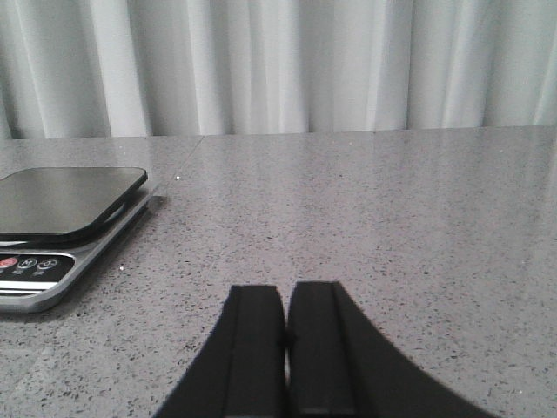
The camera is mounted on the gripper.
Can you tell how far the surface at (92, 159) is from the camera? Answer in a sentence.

It's about 0.602 m away.

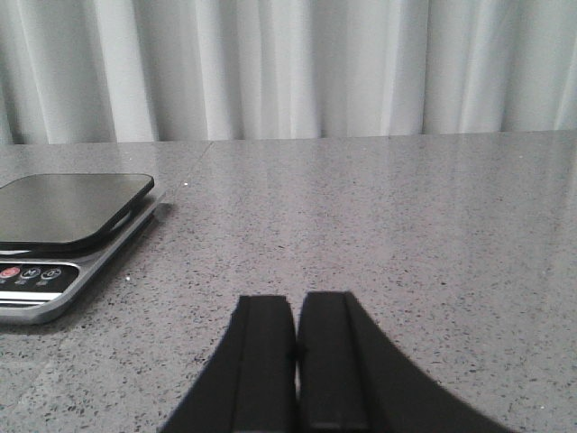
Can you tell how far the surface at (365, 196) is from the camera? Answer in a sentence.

It's about 0.458 m away.

